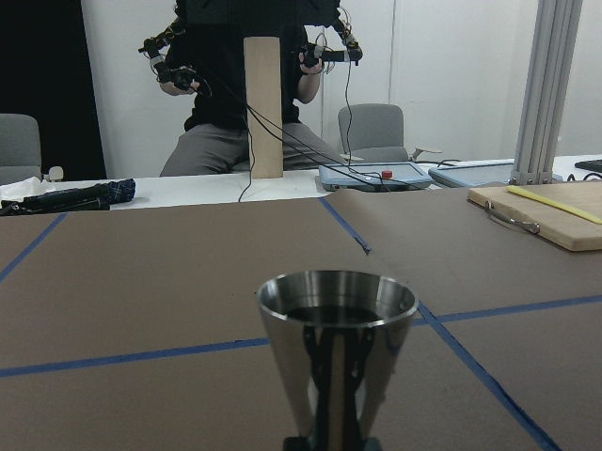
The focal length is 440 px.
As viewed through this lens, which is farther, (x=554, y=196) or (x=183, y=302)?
(x=554, y=196)

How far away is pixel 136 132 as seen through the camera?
2410mm

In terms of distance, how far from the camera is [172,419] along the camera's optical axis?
0.897 feet

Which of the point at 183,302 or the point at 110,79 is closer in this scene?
the point at 183,302

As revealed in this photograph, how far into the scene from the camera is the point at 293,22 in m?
1.199

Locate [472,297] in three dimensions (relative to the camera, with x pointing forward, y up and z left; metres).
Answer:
(0.416, -0.066, -0.162)

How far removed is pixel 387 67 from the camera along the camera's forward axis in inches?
102.90

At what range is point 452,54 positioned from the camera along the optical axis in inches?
105.60

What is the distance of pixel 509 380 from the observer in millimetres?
305

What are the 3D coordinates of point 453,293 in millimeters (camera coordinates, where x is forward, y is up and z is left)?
(424, -64, -148)

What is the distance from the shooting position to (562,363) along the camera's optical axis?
32.2 centimetres

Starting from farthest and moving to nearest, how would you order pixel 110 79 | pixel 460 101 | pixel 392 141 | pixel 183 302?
pixel 460 101 → pixel 392 141 → pixel 110 79 → pixel 183 302

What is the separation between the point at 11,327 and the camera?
37.5 cm

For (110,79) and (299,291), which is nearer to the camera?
(299,291)

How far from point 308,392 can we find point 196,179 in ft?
4.065

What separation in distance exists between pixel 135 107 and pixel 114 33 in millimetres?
375

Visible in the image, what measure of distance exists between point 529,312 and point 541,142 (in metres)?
0.484

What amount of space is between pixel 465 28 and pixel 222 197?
7.327ft

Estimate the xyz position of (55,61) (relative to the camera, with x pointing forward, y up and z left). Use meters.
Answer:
(2.082, 0.797, 1.178)

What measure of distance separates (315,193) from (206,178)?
1.218 ft

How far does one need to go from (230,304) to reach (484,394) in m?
0.224

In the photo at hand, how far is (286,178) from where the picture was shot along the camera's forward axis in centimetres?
133.3

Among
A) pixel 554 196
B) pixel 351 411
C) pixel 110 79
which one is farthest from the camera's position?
pixel 110 79
